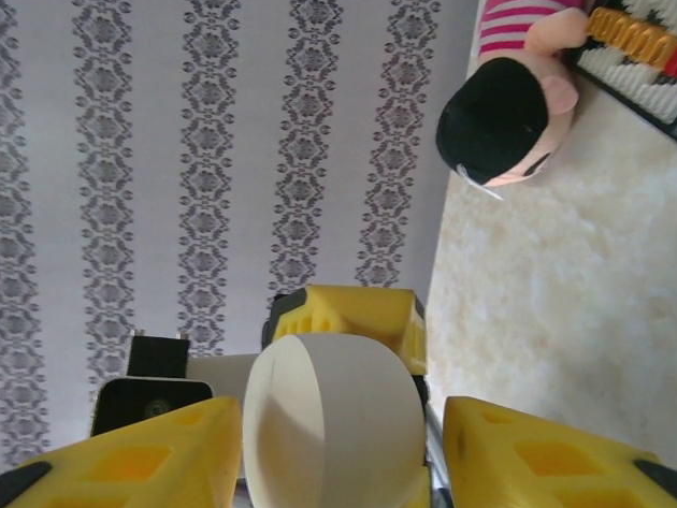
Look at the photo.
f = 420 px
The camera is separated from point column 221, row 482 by 7.9cm.
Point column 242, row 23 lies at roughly 55.8cm from the camera.
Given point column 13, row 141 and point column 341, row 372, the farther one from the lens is point column 13, row 141.
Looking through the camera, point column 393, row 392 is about 8.4cm away.
